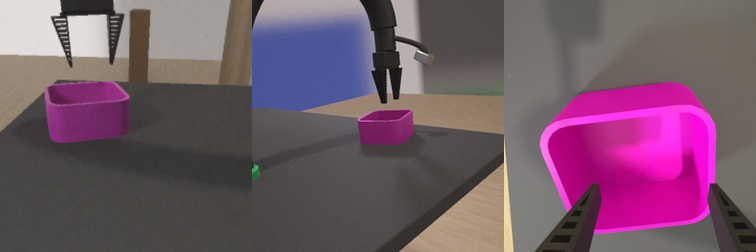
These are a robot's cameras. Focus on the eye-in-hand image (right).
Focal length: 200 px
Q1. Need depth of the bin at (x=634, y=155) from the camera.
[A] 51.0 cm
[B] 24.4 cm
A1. B

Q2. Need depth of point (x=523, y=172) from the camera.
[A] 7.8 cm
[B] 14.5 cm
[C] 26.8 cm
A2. C

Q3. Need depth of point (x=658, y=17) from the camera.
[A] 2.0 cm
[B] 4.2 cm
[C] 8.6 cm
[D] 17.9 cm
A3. D

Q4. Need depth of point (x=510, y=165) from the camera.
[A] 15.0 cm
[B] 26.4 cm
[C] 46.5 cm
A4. B

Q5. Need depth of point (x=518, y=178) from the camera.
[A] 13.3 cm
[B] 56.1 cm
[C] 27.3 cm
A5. C

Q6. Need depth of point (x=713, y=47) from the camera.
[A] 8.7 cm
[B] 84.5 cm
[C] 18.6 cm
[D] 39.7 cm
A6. C

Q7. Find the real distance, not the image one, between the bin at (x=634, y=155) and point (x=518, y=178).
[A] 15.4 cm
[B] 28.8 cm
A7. A

